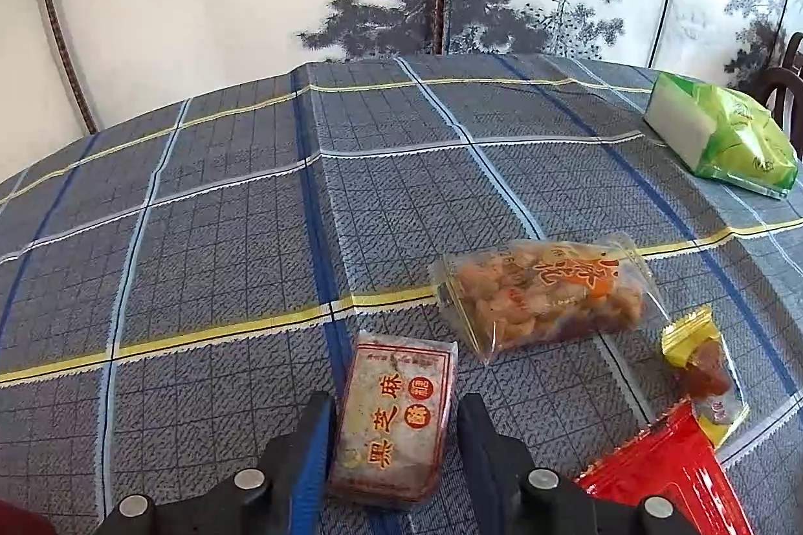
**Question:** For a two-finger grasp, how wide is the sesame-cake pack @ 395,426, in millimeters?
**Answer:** 31 millimeters, roughly.

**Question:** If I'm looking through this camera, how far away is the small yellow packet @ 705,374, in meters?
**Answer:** The depth is 0.115 meters.

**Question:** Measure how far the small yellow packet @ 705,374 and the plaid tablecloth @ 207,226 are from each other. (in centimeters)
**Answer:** That's roughly 24.0 centimeters.

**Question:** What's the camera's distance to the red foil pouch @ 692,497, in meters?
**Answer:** It's roughly 0.095 meters from the lens.

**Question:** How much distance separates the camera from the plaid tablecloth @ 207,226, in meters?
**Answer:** I'd say 0.193 meters.

